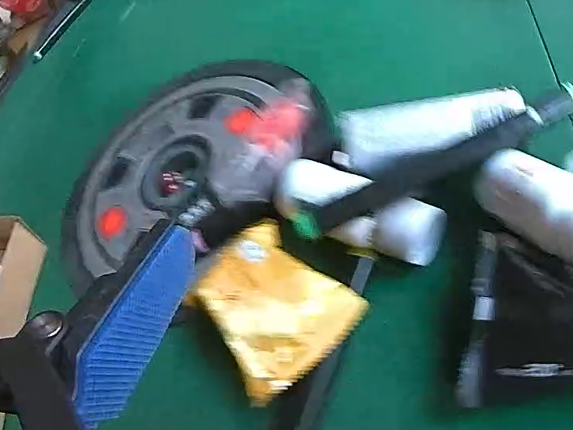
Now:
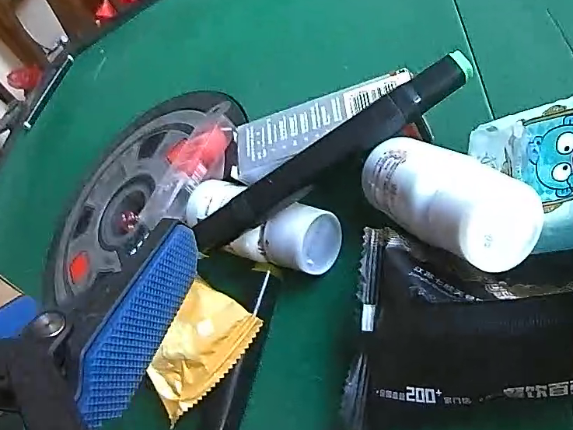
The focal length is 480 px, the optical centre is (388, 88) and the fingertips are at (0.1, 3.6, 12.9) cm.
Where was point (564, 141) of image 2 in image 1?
out of view
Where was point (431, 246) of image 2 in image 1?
[542, 250]
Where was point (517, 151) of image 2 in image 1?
out of view
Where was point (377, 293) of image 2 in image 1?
[497, 288]
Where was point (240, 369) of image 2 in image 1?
[342, 349]
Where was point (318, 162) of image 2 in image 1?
[444, 165]
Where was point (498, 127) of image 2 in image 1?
out of view
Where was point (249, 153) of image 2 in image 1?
[359, 142]
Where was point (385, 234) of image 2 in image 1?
[501, 237]
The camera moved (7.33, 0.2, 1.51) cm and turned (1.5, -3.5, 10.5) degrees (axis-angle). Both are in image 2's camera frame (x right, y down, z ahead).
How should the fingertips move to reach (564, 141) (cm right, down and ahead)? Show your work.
In image 1: out of view, so can't triangulate
Estimated depth ≈ 16.0 cm
Right of the camera ≈ 6.1 cm
Down from the camera ≈ 1.9 cm
Offset = (right, down, depth) − fingertips = (6.1, 1.9, 16.0) − (0.1, 3.6, 12.9) = (6.0, -1.7, 3.1) cm
Between the fingers? no
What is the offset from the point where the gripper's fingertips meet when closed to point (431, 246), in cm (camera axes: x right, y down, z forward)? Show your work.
In image 1: (542, 250)
Lens distortion: too large to triangulate
Estimated depth ≈ 15.8 cm
Right of the camera ≈ 1.5 cm
Down from the camera ≈ 5.4 cm
Offset = (right, down, depth) − fingertips = (1.5, 5.4, 15.8) − (0.1, 3.6, 12.9) = (1.4, 1.8, 2.9) cm
Between the fingers? no
